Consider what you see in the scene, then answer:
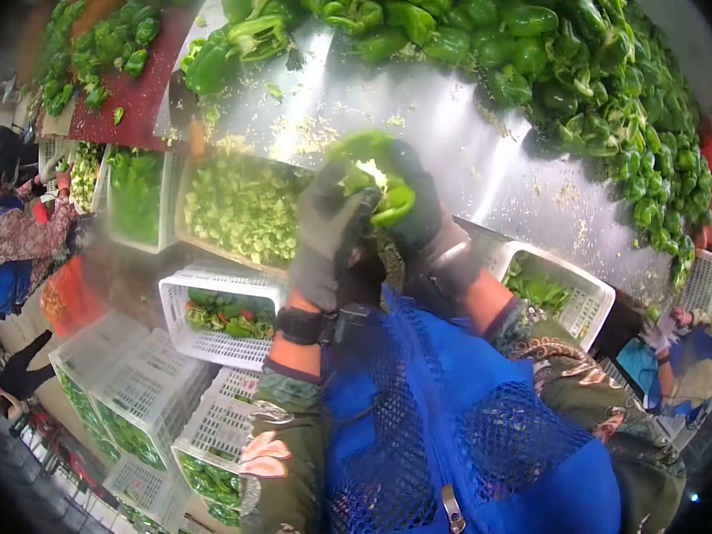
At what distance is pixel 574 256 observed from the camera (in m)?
0.56

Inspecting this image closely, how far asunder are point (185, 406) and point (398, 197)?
1226mm

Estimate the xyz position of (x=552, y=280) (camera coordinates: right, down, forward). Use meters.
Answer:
(0.642, 0.056, 0.729)

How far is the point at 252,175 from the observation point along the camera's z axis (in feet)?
2.42

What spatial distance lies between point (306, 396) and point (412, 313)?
14.9 cm

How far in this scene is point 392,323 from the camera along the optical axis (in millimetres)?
313

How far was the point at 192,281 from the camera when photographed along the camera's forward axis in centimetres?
90.1

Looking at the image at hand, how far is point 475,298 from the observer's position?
283 millimetres

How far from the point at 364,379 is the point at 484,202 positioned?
43.6 cm

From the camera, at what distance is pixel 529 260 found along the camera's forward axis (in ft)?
2.38

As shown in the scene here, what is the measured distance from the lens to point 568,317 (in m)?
0.76

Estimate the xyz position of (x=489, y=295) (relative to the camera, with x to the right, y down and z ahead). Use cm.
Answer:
(14.5, 3.3, 27.3)

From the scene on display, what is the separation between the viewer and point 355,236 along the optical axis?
249mm

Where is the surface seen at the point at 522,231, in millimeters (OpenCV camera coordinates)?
(391, -79, 551)

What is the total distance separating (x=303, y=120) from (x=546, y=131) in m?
0.56

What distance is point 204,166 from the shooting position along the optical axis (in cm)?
76.1
